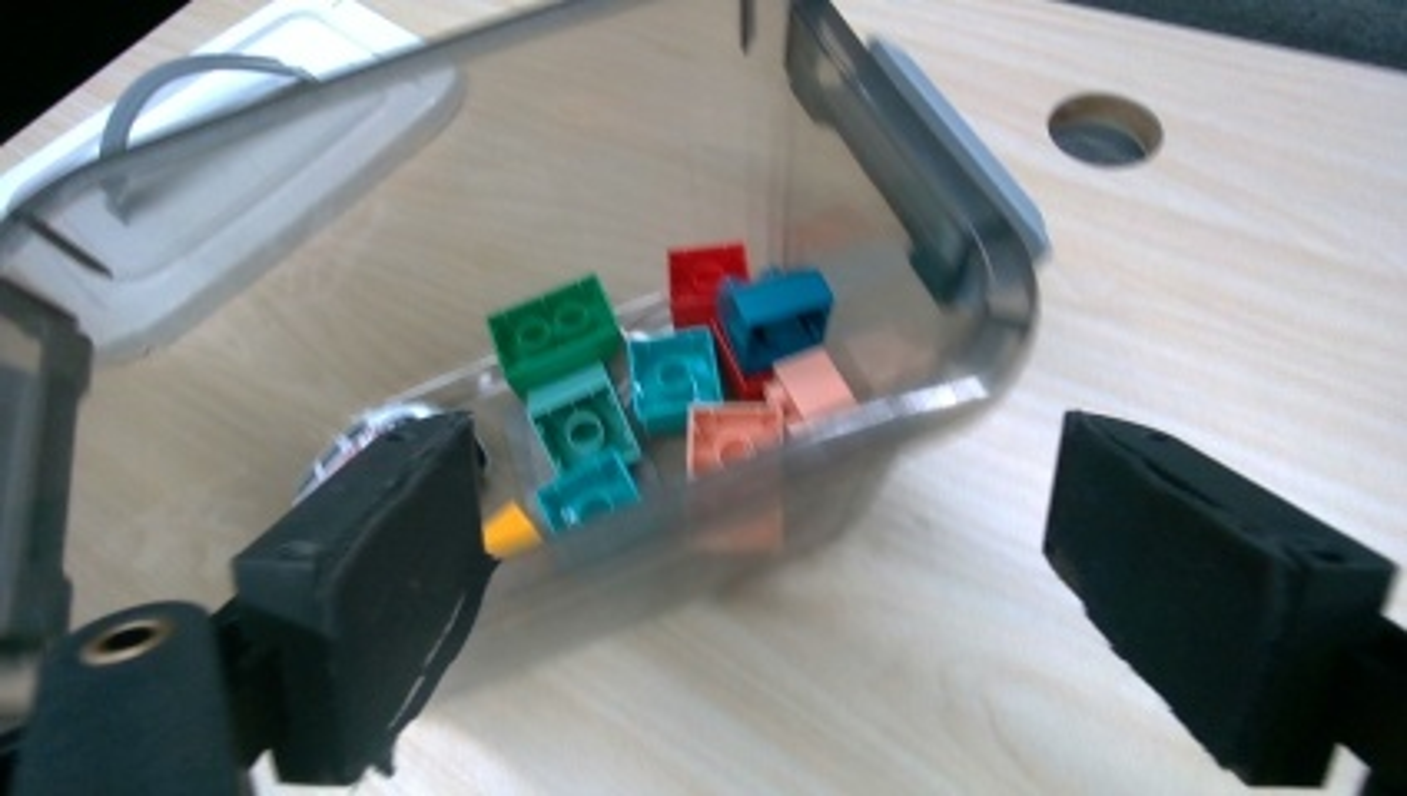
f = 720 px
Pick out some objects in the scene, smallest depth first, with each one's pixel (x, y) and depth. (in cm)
white plastic lid: [141, 260], 21.8 cm
clear plastic container: [449, 107], 22.2 cm
blue toy brick: [784, 313], 24.7 cm
orange toy brick: [808, 386], 24.8 cm
orange toy brick: [718, 436], 25.0 cm
blue toy brick: [602, 482], 25.8 cm
blue toy brick: [579, 416], 26.2 cm
red toy brick: [738, 383], 26.8 cm
blue toy brick: [675, 373], 26.9 cm
teal toy brick: [545, 339], 28.0 cm
red toy brick: [698, 273], 28.5 cm

